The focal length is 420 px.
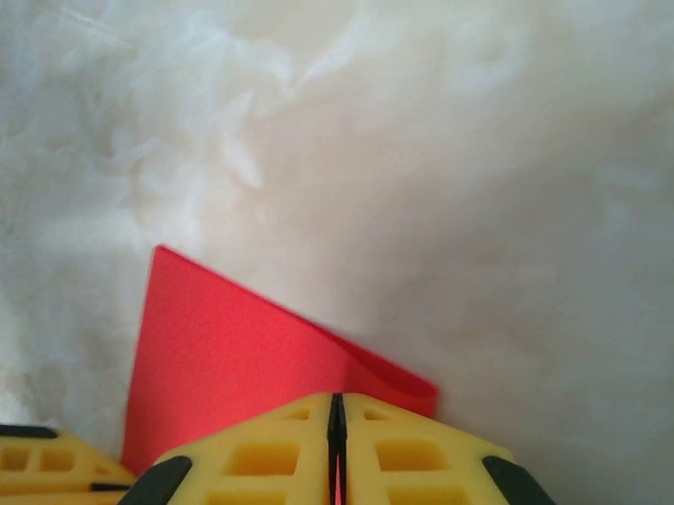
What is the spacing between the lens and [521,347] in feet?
0.248

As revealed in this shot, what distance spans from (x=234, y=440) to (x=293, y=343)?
3.5 centimetres

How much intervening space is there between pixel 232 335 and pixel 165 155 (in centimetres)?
6.0

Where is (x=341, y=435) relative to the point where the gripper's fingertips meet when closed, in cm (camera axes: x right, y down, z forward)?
(0.0, -0.1, -1.4)

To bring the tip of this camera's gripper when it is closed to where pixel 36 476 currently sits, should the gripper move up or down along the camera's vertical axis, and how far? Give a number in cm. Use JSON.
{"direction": "down", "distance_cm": 3.1}

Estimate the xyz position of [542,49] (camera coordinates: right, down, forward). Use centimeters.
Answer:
(3.6, -3.6, 7.2)

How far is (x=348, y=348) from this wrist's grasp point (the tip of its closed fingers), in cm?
1.5

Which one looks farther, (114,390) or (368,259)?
(114,390)

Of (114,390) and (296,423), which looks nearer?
(296,423)

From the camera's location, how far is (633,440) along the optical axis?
0.067 metres

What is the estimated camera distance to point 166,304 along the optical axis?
5.12 inches

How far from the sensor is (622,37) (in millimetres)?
66

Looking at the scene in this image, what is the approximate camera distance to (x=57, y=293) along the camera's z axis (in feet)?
0.551

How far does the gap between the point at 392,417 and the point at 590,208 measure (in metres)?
0.050

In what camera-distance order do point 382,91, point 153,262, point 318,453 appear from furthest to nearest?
point 153,262, point 382,91, point 318,453

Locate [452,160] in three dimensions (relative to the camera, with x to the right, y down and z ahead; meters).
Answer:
(0.023, -0.019, 0.081)

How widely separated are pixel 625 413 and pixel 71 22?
20.7cm

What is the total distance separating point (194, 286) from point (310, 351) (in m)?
0.044

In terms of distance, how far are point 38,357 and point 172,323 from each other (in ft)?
0.316

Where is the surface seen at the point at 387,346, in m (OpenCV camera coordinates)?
(0.011, 0.020, 0.090)

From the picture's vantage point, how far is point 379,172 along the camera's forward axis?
90 mm

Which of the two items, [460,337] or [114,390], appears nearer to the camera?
[460,337]

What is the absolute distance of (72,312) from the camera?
0.162 meters

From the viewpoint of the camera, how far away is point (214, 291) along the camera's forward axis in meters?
0.118

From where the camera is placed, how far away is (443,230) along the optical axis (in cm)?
8.3

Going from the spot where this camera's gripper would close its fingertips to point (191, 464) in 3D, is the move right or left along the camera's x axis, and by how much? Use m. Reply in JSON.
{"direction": "left", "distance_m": 0.023}

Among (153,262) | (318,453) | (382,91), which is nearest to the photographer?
(318,453)
